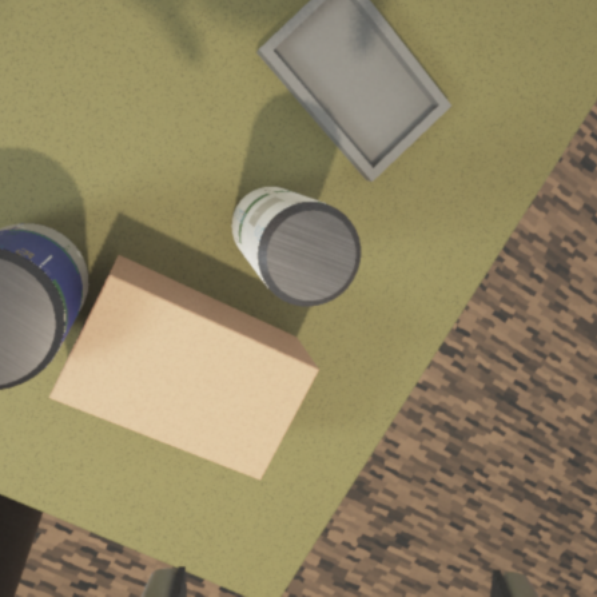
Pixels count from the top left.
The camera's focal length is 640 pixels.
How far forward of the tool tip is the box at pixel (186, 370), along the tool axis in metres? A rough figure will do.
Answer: 0.23 m
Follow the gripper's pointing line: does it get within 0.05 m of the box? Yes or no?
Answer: No
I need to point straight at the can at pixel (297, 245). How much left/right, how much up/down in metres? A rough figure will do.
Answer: Left 0.01 m, then up 0.03 m
